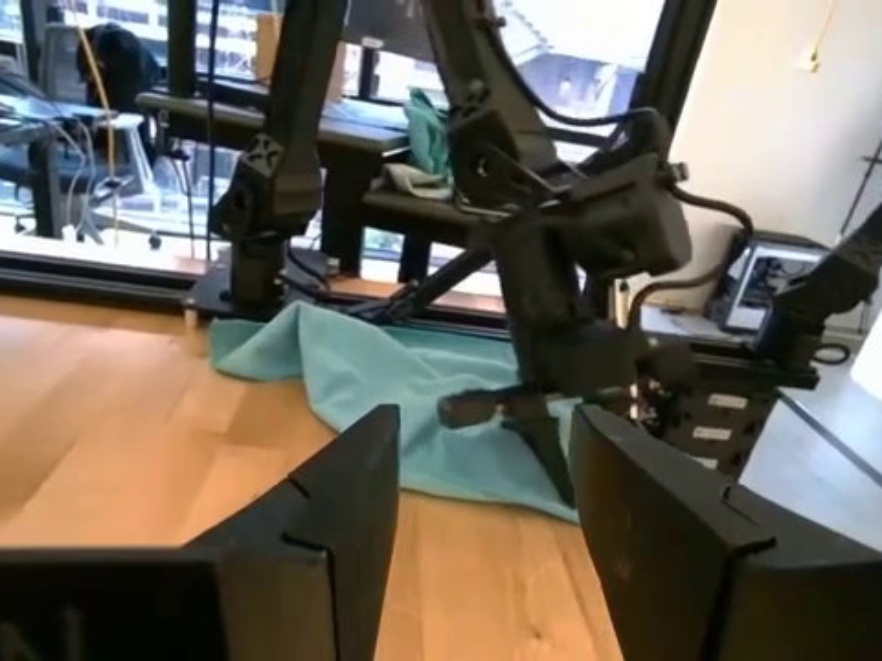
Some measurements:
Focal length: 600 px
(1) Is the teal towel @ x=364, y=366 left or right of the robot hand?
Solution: Left
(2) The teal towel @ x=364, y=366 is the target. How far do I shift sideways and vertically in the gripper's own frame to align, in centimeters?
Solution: 6.8 centimeters left, 14.5 centimeters down
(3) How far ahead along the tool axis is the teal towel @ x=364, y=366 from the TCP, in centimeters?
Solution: 37.9 centimeters
